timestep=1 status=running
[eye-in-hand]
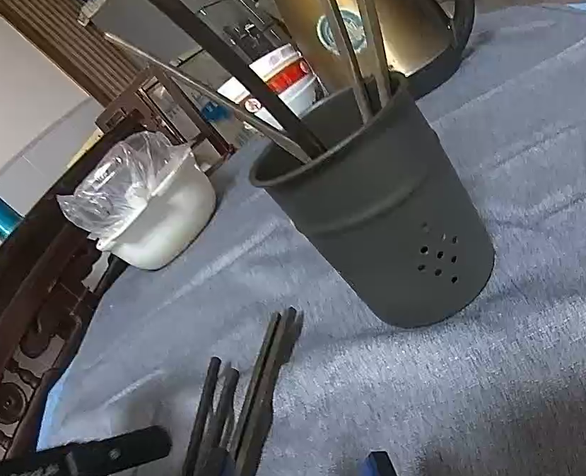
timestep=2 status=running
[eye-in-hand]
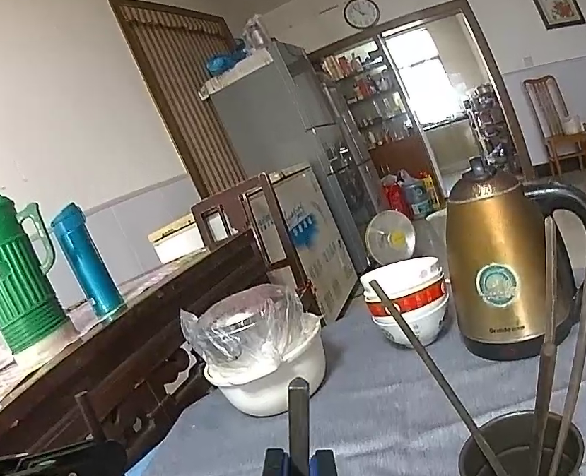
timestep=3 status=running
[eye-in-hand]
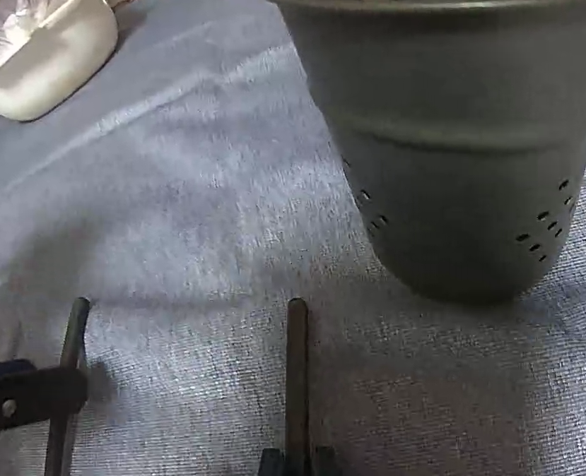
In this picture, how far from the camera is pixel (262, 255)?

17.0cm

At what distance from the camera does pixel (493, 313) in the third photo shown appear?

12.6cm

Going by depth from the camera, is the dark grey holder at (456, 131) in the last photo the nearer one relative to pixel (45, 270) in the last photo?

yes

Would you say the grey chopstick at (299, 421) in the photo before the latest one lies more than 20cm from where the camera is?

no

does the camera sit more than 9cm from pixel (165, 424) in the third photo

yes

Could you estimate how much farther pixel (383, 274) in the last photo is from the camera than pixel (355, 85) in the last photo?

6.7cm

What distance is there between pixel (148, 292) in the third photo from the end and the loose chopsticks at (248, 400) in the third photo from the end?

33.5cm

